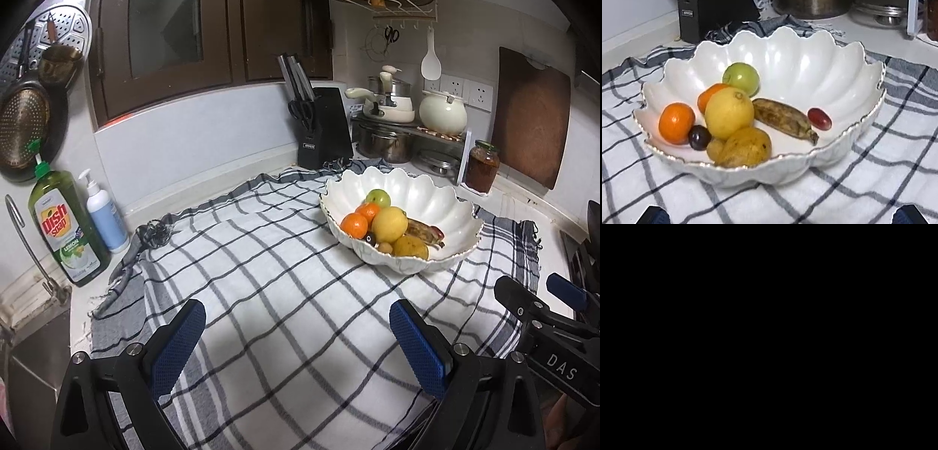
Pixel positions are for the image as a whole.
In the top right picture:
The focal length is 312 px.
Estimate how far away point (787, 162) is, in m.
0.236
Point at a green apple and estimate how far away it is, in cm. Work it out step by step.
Pixel: (740, 76)
Edge pixels: (726, 69), (759, 85)
Apparent size = √((759 - 726)² + (85 - 69)²) = 37 px
Actual size ≈ 4.9 cm
Depth = focal length × actual size / apparent size = 312 × 4.9 / 37 = 41.3 cm
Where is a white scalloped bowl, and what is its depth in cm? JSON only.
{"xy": [826, 72], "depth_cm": 41.7}
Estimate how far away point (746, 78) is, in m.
0.394
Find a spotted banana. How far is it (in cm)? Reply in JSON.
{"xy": [783, 118], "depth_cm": 33.6}
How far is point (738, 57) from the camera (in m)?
0.448
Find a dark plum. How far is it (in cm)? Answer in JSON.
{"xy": [700, 136], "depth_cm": 33.1}
